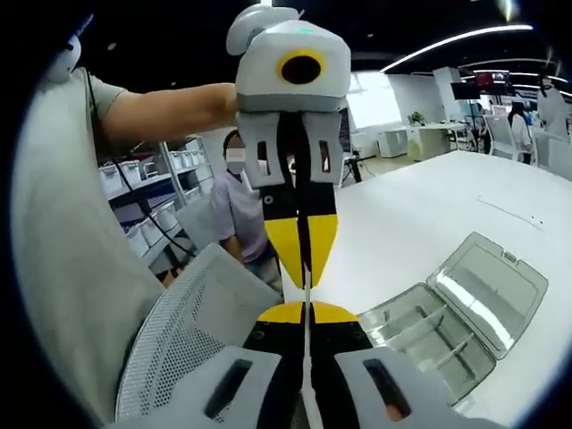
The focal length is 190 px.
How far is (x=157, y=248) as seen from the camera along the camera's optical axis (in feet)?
4.598

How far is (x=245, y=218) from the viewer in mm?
943

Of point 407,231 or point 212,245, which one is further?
point 407,231

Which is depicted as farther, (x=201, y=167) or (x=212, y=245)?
(x=201, y=167)

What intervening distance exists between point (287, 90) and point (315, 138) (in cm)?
4.1

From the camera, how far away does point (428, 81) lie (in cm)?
340.2

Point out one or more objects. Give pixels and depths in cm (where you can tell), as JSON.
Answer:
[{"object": "fixture", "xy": [433, 339], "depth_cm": 15.6}, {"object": "divider", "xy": [307, 362]}]

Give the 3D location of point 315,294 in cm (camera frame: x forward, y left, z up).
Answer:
(32.1, -2.8, -13.9)

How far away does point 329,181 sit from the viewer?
12.6 centimetres

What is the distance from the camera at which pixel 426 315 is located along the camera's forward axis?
0.193 meters

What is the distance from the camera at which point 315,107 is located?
0.124 meters

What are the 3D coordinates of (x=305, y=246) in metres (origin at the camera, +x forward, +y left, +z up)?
(0.120, -0.003, -0.018)

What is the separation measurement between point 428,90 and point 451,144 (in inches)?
78.64

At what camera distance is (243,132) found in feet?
0.399

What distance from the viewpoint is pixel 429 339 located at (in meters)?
0.160

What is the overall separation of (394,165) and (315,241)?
402.6cm

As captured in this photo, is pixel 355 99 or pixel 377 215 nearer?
pixel 377 215

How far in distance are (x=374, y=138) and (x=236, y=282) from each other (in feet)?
16.354
